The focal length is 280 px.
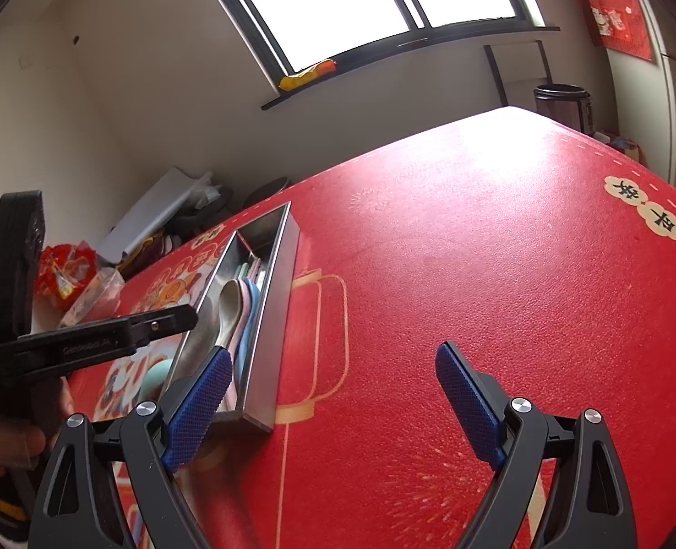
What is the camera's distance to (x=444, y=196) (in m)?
0.286

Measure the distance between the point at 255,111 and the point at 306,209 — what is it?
935 mm

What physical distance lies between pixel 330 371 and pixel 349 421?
0.139ft

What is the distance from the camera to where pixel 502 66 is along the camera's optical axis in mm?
867

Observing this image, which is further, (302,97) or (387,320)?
(302,97)

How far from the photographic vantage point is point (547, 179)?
8.96 inches

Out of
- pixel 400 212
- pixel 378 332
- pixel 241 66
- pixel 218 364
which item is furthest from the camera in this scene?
pixel 241 66

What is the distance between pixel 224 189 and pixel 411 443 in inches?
48.01

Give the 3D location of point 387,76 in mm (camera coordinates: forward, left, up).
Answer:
(963, -214, 829)

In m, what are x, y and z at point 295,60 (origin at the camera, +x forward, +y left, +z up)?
(1.013, 0.188, 0.981)

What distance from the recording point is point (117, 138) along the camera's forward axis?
40.60 inches

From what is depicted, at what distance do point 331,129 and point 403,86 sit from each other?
37.3 cm

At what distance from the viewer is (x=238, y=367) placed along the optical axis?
19.9 centimetres

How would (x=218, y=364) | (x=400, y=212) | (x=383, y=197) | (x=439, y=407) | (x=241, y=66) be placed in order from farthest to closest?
(x=241, y=66) > (x=383, y=197) > (x=400, y=212) > (x=439, y=407) > (x=218, y=364)

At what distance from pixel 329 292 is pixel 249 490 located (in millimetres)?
177

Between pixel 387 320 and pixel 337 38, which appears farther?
pixel 337 38

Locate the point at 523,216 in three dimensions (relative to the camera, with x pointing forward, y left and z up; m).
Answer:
(0.209, -0.165, 0.051)

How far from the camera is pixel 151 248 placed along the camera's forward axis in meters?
0.847

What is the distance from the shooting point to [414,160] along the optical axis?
0.391m

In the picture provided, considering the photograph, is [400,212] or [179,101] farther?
[179,101]

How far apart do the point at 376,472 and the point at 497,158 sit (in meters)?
0.358

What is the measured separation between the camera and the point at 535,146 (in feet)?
0.926

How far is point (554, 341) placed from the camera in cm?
12.6
